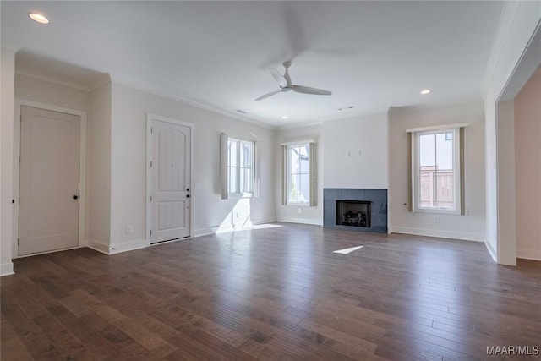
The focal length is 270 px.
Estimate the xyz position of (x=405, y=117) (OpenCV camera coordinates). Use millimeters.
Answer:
(3014, -1417, 5961)

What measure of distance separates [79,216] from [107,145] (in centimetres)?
137

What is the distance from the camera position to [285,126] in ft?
25.1

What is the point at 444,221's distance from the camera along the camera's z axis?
18.0 feet

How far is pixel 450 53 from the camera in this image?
11.2 feet

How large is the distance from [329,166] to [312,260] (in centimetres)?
341

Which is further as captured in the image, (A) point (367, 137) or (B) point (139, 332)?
(A) point (367, 137)

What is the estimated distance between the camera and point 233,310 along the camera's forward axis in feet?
7.55

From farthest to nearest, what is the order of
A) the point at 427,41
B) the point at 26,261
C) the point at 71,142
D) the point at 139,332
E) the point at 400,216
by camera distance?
the point at 400,216 → the point at 71,142 → the point at 26,261 → the point at 427,41 → the point at 139,332

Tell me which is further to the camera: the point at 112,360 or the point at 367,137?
the point at 367,137

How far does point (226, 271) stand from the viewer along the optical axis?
10.9 feet

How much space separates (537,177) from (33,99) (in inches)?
299

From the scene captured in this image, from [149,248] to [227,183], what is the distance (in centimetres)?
223

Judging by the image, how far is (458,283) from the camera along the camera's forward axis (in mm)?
2922

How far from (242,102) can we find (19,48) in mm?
3371

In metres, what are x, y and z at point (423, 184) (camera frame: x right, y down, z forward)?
(3.29, 0.09, 5.75)

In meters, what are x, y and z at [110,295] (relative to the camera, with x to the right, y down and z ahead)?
(-1.57, 1.13, 2.61)

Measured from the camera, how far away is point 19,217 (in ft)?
12.9

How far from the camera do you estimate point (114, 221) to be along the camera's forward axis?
165 inches

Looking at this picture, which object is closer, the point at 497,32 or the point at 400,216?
the point at 497,32

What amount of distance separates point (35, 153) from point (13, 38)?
1738mm

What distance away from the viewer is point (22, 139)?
3.99m

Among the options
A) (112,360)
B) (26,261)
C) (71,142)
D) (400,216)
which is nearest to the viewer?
(112,360)
